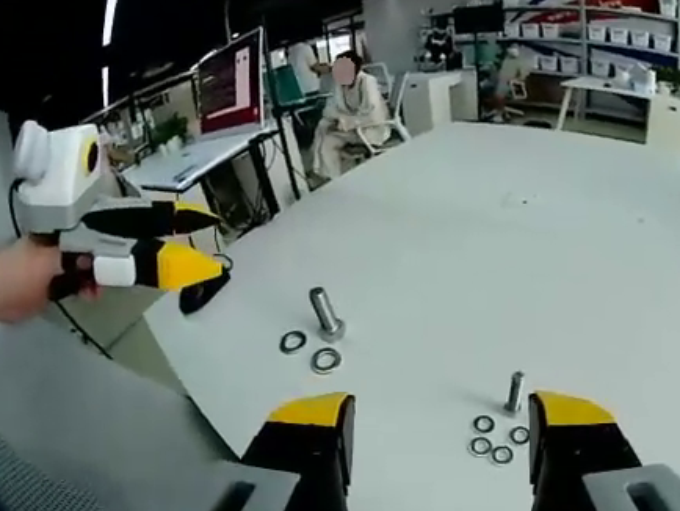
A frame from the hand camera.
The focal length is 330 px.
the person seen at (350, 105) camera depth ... 248.1 centimetres
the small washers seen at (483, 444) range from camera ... 22.9 centimetres
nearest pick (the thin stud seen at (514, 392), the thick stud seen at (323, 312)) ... The thin stud
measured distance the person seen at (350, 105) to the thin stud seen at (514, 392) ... 261.0 centimetres
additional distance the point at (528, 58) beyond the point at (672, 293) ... 398.6 centimetres
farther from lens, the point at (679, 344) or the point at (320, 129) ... The point at (320, 129)
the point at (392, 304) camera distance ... 41.2 centimetres
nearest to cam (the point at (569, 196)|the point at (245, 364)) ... The point at (245, 364)
